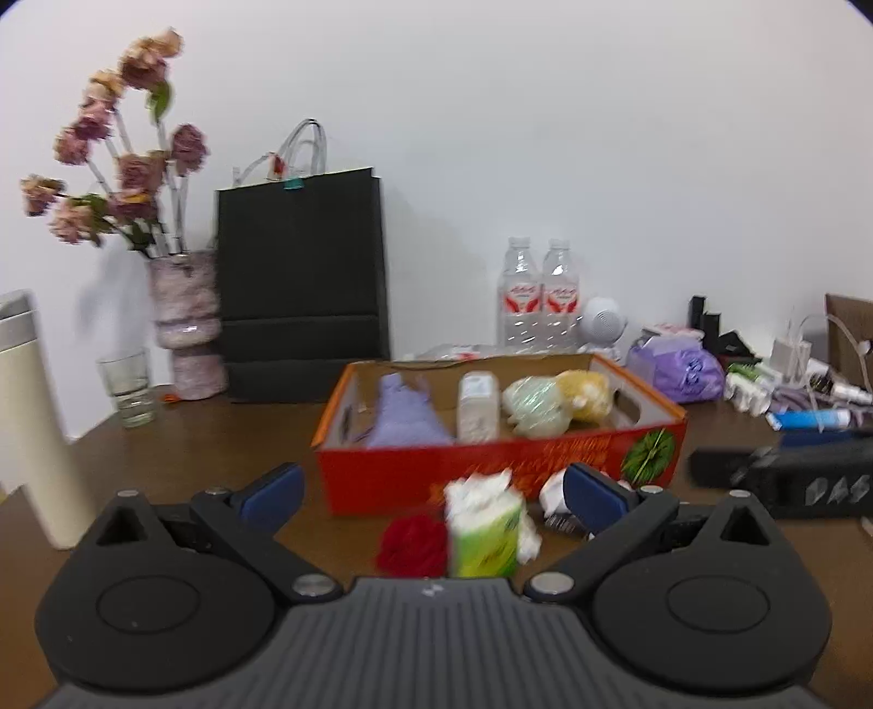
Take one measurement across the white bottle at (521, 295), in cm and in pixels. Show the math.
Actual size ≈ 6.4 cm
Edge pixels: (498, 295), (539, 295)
Apparent size = 539 − 498 = 41 px
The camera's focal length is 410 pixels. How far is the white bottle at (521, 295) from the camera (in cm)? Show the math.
Distance = focal length × actual size ÷ apparent size = 410 × 6.4 ÷ 41 = 64.0 cm
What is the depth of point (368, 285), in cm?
52.5
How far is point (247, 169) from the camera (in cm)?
53.1
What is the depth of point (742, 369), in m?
0.54
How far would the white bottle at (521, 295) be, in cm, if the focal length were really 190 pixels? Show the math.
Distance = focal length × actual size ÷ apparent size = 190 × 6.4 ÷ 41 = 29.7 cm
